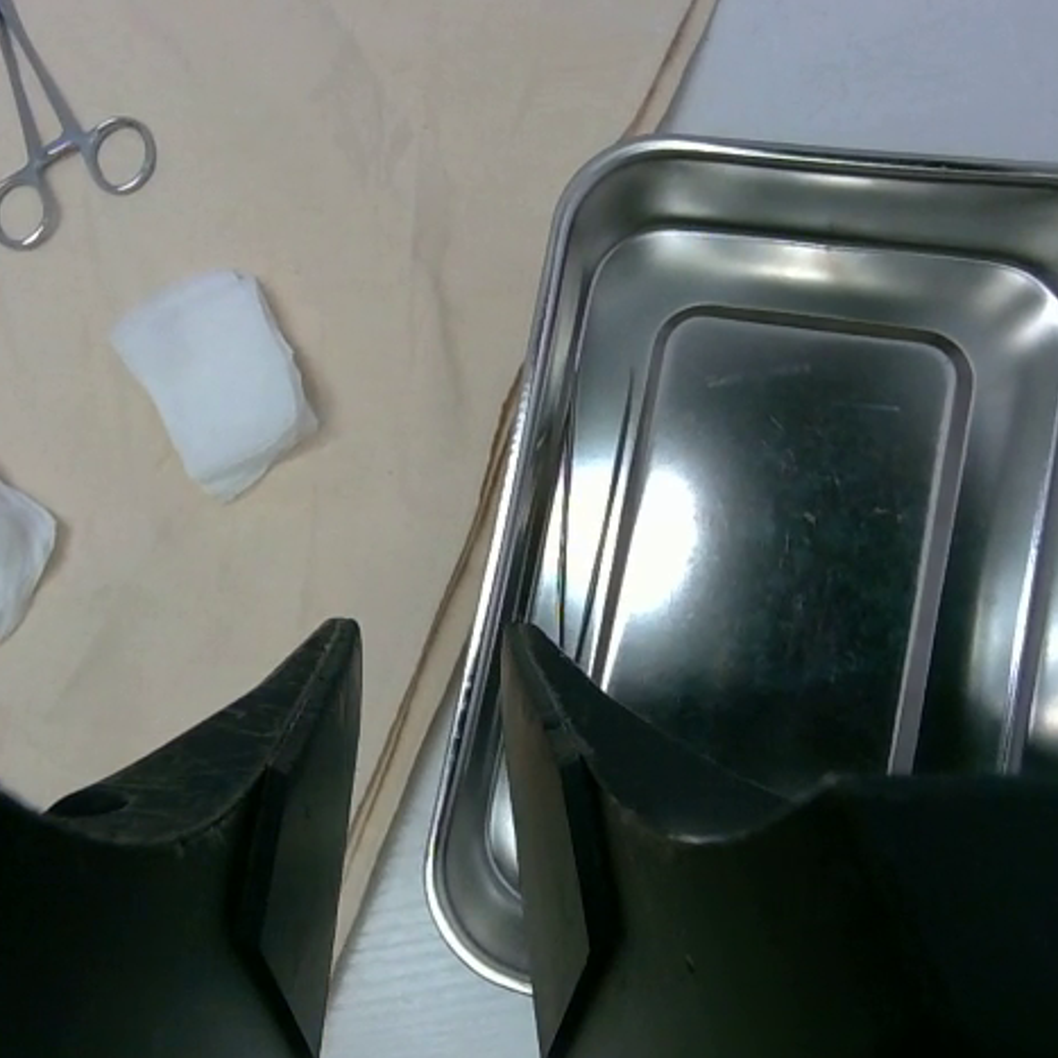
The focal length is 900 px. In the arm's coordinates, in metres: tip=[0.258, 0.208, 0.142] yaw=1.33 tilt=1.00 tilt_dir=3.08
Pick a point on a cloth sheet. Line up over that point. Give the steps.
Cloth sheet: pixel (374, 137)
Spot straight below the gripper: (538, 623)
Gap right in the picture: about -0.057 m
Gap up in the picture: about 0.171 m
Picture right, in the arm's axes = (cos(yaw), sin(yaw)) = (cos(1.33), sin(1.33)) = (0.238, 0.971)
Picture up, in the arm's axes = (-sin(yaw), cos(yaw)) = (-0.971, 0.238)
Move = gap right * picture right + gap up * picture up = -0.057 * (0.238, 0.971) + 0.171 * (-0.971, 0.238) = (-0.180, -0.015) m
New position = tip + move = (0.258, 0.208) + (-0.180, -0.015) = (0.078, 0.193) m
Length of the move = sqrt((-0.180)^2 + (-0.015)^2) = 0.181 m
Lined up to begin with (within 0.02 m)? 0.181 >= 0.02, so no
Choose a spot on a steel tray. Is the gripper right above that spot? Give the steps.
Steel tray: pixel (823, 510)
Spot straight below the gripper: (538, 623)
Gap right in the picture: about 0.086 m
Gap up in the picture: about 0.034 m
Picture right, in the arm's axes = (cos(yaw), sin(yaw)) = (cos(1.33), sin(1.33)) = (0.238, 0.971)
Picture up, in the arm's axes = (-sin(yaw), cos(yaw)) = (-0.971, 0.238)
Move = gap right * picture right + gap up * picture up = 0.086 * (0.238, 0.971) + 0.034 * (-0.971, 0.238) = (-0.013, 0.092) m
New position = tip + move = (0.258, 0.208) + (-0.013, 0.092) = (0.245, 0.300) m
Length of the move = sqrt((-0.013)^2 + 0.092^2) = 0.093 m
Lined up (within 0.02 m)? 0.093 >= 0.02, so no
